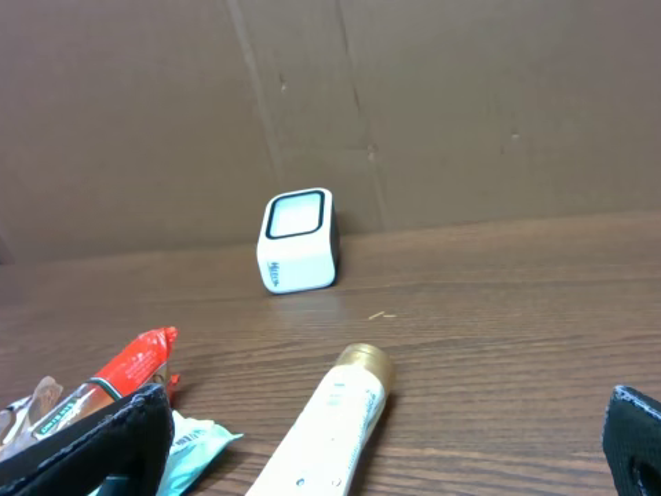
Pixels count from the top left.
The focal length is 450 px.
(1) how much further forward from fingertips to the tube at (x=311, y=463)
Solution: Around 118mm
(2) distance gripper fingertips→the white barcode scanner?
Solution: Around 435mm
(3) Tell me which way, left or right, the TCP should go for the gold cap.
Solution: Left
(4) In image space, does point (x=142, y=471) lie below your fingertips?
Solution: Yes
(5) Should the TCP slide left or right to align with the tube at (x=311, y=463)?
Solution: Left
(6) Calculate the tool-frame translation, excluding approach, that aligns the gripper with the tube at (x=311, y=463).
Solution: 45mm to the left, 161mm down
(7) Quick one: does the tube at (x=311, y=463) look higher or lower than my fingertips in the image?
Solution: Lower
